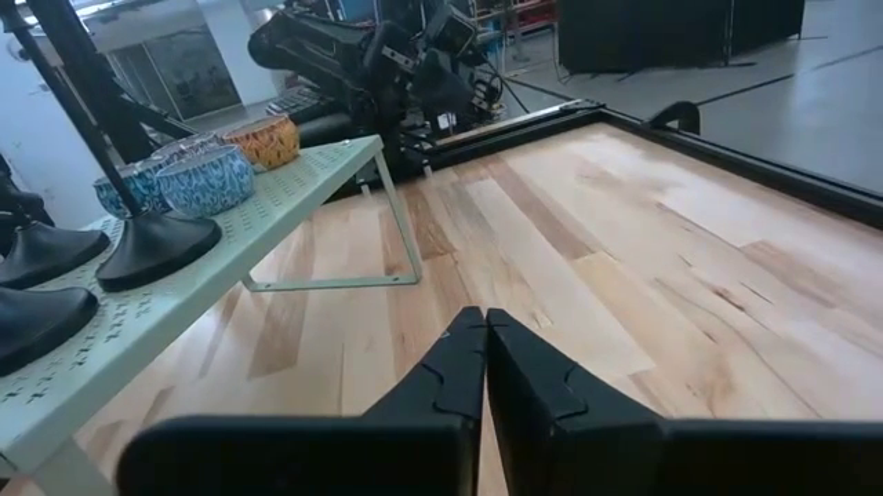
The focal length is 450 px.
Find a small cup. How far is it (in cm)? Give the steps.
Position in the image: (207, 183)
Opposite edges: (165, 199), (251, 168)
Size in the image = sqrt((251 - 165)**2 + (199 - 168)**2) = 91 px
Physical size ~ 6.1 cm
Distance = focal length * physical size / size in the image = 450 * 6.1 / 91 = 30.2 cm
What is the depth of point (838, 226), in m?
0.367
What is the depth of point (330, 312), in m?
0.447
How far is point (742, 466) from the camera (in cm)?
3.5
